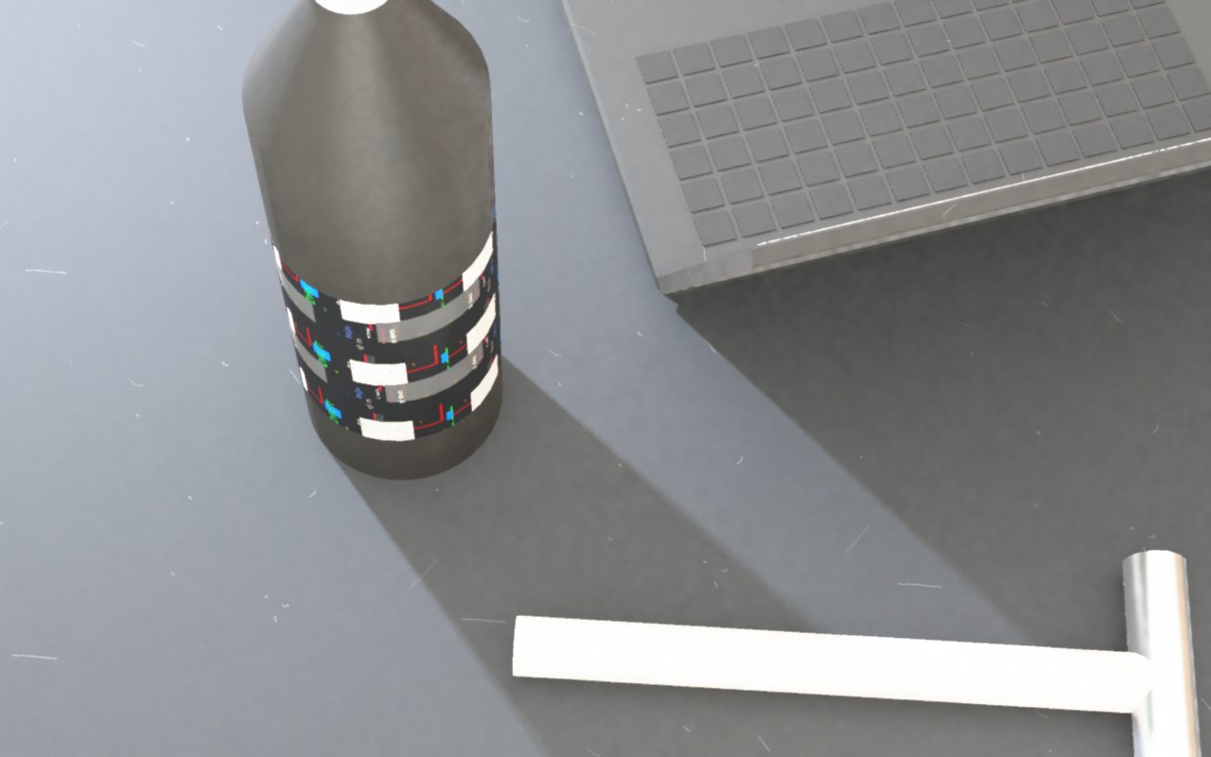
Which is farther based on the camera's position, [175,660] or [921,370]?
[921,370]

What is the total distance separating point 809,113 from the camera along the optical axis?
40.41 inches

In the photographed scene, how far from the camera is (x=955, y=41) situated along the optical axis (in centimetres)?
104.9

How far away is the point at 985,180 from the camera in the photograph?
101.1cm

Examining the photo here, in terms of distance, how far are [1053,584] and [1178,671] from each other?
6.9 centimetres

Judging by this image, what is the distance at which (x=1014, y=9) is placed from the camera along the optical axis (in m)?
1.060

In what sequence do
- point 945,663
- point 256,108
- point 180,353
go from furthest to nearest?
point 180,353 → point 945,663 → point 256,108

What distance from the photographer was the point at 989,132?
1.025m

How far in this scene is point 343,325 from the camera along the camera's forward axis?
0.826 meters

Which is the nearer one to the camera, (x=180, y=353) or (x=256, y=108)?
(x=256, y=108)

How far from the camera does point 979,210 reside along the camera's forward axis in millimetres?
807

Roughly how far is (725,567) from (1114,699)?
17.2cm

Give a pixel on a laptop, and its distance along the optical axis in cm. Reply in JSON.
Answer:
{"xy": [880, 117], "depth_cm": 102.6}

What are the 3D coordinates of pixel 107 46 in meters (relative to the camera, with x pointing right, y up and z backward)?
(-0.244, 0.163, -1.051)

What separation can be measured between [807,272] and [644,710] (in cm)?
22.8

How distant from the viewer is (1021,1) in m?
1.062

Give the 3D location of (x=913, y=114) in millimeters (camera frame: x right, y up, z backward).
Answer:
(148, 127, -1028)

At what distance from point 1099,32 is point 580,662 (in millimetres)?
418
